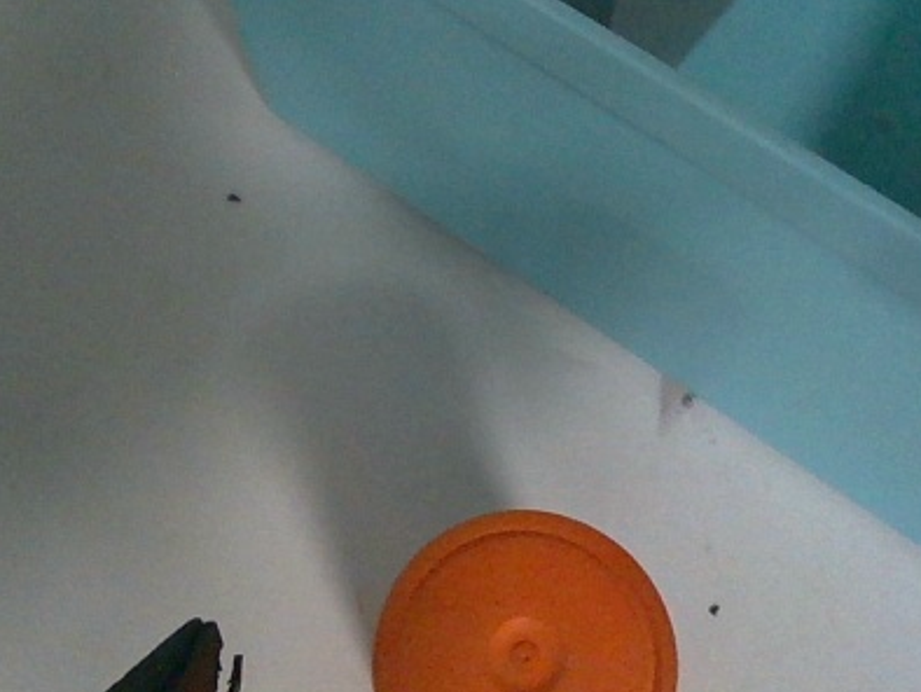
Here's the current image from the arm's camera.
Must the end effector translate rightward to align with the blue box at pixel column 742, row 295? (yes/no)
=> Yes
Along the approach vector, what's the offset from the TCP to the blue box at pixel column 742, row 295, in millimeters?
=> 104 mm
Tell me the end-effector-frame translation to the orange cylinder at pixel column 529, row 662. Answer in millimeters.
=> Left by 1 mm; down by 31 mm; forward by 26 mm
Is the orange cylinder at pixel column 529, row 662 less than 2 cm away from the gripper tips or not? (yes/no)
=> No
